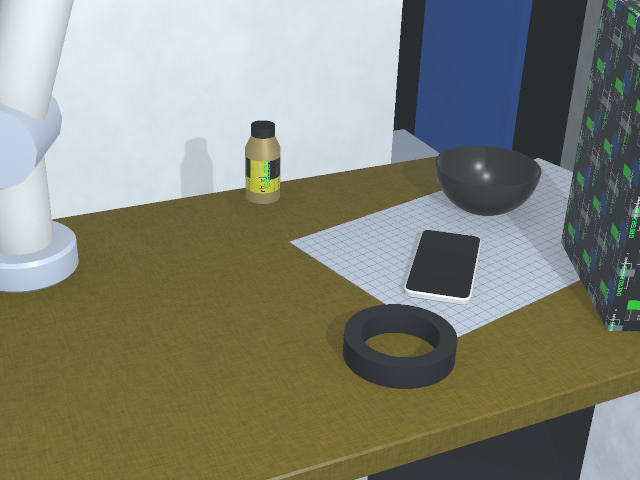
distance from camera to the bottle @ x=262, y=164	1.160 m
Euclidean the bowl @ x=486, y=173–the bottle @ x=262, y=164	0.301 m
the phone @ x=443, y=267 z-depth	1.037 m
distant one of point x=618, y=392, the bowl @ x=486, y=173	the bowl @ x=486, y=173
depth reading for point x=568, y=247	1.085 m
